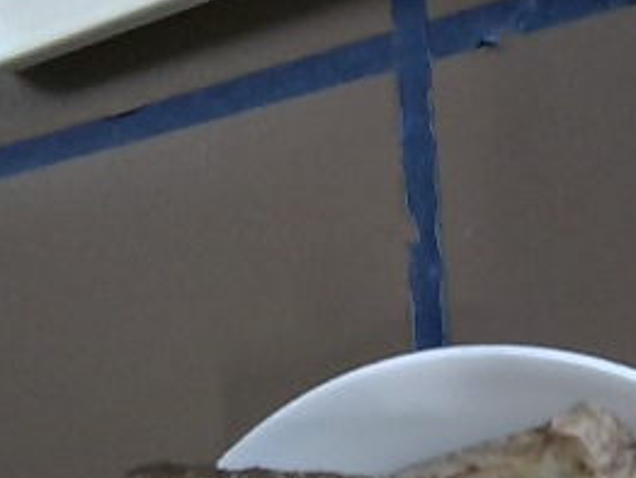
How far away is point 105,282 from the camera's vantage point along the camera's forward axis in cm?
32.8

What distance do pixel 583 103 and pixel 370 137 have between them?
5.7 centimetres

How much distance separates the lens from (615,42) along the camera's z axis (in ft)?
0.80

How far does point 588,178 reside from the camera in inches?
9.52

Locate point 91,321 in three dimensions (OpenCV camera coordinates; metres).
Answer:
(-0.064, 0.024, 0.329)

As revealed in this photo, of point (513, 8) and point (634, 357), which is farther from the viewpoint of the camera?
point (513, 8)

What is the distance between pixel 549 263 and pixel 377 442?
0.06 m

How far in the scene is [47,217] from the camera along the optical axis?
34.6cm

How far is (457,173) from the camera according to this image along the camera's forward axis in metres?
0.26

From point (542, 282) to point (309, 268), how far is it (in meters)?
0.07

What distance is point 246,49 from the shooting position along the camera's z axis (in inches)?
12.12

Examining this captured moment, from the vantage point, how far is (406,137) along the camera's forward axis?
0.27m

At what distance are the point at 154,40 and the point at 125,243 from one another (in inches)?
2.28

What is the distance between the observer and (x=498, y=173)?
25.6 cm

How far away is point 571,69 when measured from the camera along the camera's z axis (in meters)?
0.25

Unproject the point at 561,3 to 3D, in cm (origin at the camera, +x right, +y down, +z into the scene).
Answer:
(5.5, -5.3, 25.2)

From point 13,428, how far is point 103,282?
0.179 ft

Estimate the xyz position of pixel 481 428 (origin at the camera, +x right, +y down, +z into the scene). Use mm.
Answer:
(32, 37, 217)

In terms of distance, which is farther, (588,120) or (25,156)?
(25,156)

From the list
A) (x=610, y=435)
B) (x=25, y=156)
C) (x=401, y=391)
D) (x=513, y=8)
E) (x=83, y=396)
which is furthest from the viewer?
(x=25, y=156)

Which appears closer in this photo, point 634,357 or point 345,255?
point 634,357

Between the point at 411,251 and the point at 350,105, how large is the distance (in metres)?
0.04

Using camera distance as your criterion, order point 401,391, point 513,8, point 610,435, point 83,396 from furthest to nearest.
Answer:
point 83,396
point 513,8
point 401,391
point 610,435
